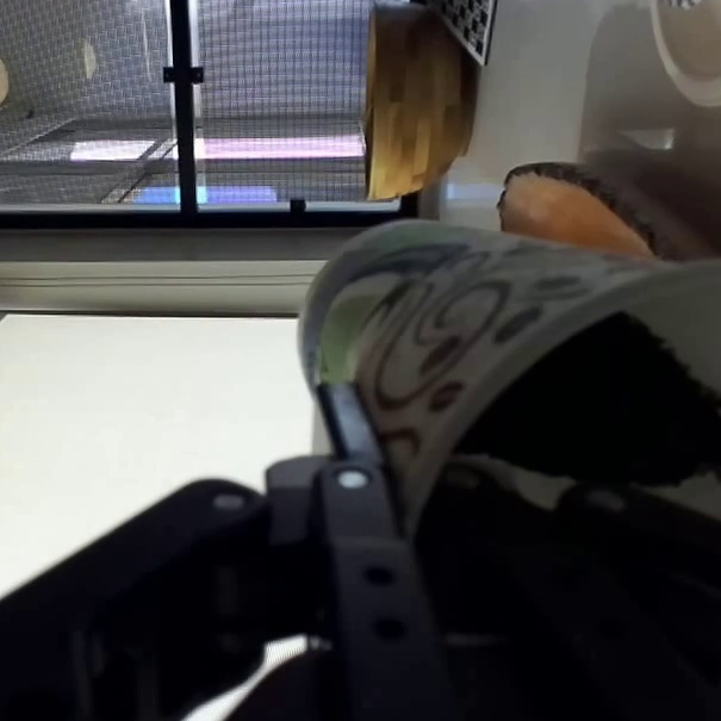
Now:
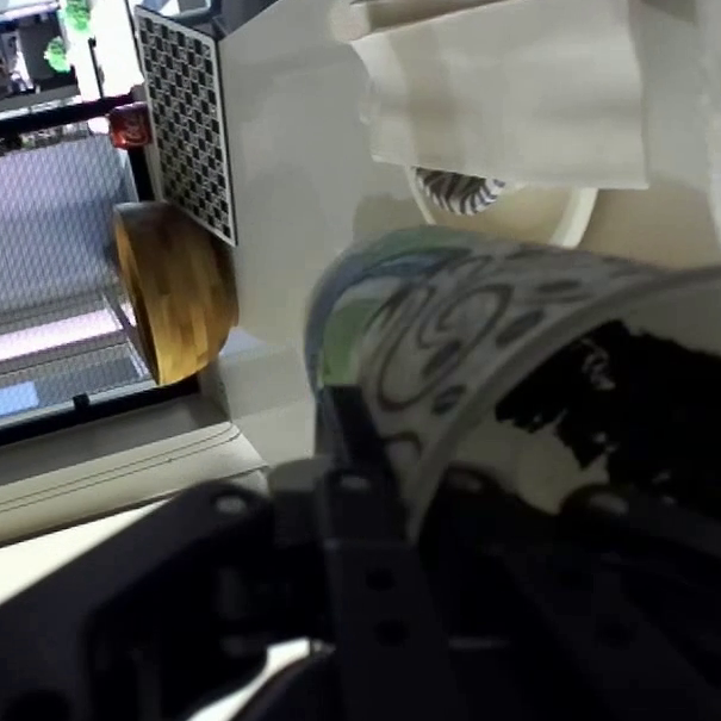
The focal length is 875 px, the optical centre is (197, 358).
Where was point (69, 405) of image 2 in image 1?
[285, 206]
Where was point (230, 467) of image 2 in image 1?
hidden
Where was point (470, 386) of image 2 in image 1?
moved
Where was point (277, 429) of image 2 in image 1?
hidden
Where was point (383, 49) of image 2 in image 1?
out of view
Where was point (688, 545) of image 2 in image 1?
on the gripper
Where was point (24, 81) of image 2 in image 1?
out of view
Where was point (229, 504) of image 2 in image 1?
on the gripper
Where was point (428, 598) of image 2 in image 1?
on the gripper
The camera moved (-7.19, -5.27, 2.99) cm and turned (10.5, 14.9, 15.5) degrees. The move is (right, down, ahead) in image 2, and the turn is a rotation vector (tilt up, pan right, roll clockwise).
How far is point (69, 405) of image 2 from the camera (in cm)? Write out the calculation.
Match in image 1: (285, 206)
Lens distortion: small
Corrected for the turn = (285, 206) rotated by (-10.5, -14.9, -15.5) degrees = (36, 379)
Shift in x = 36 - 69 = -33 px
Pixels from centre = 36 - 197 = -161 px
Depth = (focal length * move right - pixels from centre * move ahead) / shift = (875 * (-7.19) - (-161) * 2.99) / (-33) = (-6291.25 - (-481.39)) / (-33) = -5809.86 / (-33) = 176.1 cm
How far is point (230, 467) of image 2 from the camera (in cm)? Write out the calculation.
Match in image 1: hidden, so can't triangulate
Depth by eye: about 161.8 cm
